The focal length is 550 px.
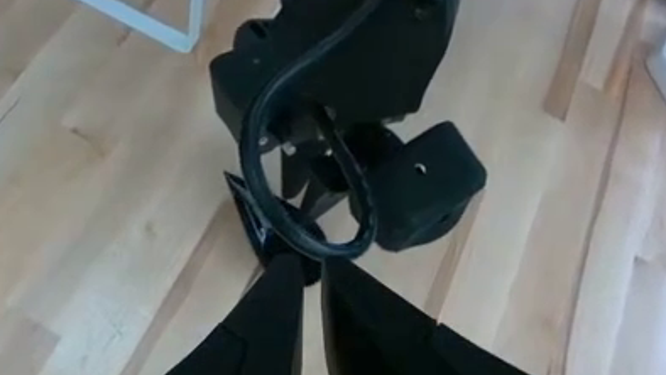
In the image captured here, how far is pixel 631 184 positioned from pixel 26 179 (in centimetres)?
47.8

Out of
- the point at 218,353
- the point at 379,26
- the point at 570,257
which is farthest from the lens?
the point at 570,257

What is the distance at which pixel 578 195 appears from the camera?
18.58 inches

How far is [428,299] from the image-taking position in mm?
404

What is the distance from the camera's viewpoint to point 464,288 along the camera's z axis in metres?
0.415

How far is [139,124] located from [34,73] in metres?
0.087

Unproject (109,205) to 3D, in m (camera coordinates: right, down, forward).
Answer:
(-0.155, 0.012, 0.365)

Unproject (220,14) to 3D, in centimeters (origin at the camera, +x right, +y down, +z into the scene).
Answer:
(-9.3, -14.3, 44.5)

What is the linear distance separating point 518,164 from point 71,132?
349 mm

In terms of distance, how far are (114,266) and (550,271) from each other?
322mm

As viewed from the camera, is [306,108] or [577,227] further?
[577,227]

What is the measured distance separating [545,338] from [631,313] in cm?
7.9

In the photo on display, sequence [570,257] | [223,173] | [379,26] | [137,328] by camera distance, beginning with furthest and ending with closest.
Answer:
1. [570,257]
2. [223,173]
3. [137,328]
4. [379,26]

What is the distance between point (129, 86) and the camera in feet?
1.313

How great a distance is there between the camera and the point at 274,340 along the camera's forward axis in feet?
0.228

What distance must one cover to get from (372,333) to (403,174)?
21.1 cm

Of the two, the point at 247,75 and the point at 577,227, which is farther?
the point at 577,227

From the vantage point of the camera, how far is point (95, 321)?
1.104ft

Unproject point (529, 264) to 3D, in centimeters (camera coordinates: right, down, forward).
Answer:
(14.8, 5.9, 43.7)

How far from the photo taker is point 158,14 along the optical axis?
429 mm

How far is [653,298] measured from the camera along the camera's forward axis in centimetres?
45.5

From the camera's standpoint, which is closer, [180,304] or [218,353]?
[218,353]

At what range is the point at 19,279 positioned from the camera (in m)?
0.333
